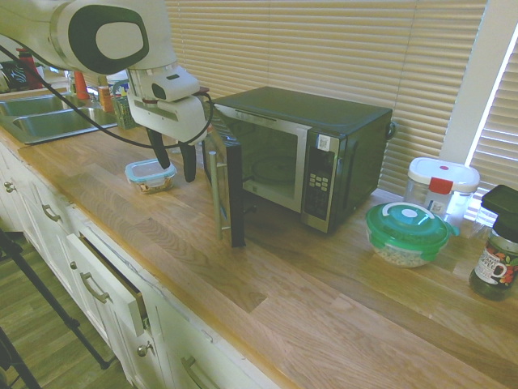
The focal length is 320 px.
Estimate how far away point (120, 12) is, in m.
0.431
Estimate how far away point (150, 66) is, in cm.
51.1
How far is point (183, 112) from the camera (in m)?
0.518
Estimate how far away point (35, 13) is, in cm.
45.4
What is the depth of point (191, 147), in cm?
59.7
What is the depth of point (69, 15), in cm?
41.0
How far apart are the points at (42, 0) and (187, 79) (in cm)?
22.2
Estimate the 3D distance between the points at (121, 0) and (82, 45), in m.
0.089
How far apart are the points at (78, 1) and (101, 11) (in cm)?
3.7
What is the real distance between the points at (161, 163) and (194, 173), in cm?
9.1
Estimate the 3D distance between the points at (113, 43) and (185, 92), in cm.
12.0
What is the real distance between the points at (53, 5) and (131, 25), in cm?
11.2
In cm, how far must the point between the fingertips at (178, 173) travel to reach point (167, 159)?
4.4
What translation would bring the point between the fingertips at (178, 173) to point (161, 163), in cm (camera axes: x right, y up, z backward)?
-3.8, 2.1, -0.8
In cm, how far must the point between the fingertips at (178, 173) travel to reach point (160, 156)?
5.1
